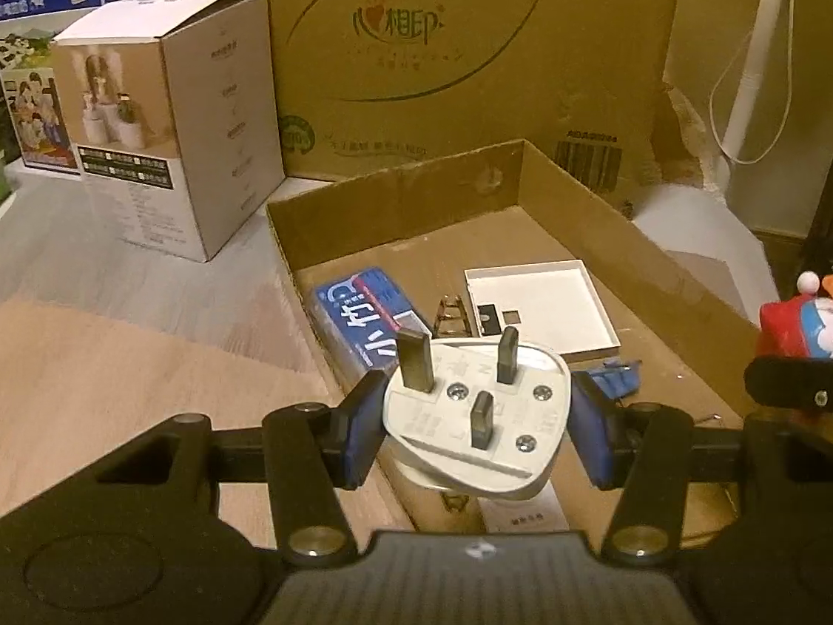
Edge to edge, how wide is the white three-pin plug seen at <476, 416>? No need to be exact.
2 in.
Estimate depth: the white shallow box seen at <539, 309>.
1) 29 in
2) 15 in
2)
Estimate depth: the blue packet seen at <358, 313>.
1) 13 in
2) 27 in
1)
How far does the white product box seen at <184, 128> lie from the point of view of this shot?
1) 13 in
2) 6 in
1)
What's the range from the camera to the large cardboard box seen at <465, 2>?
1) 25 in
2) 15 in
2)
